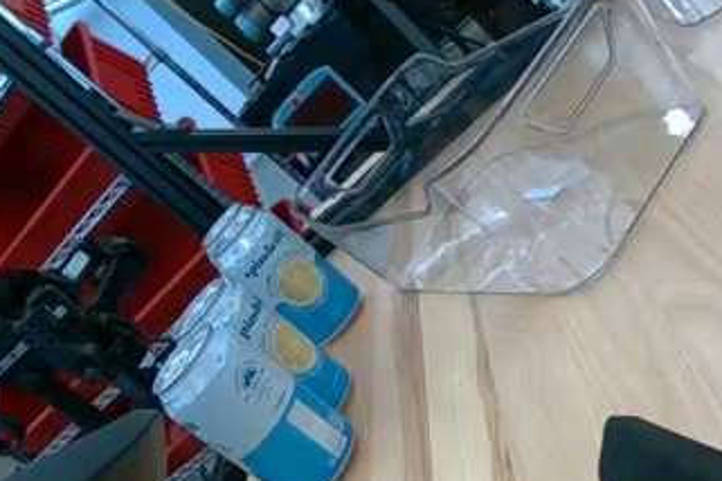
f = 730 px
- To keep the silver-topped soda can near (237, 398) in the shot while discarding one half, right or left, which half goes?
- right
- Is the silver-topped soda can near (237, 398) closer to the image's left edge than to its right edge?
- yes
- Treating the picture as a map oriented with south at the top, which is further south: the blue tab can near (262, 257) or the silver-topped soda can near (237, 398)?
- the blue tab can
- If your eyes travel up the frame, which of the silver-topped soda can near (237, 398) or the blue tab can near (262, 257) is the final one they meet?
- the blue tab can
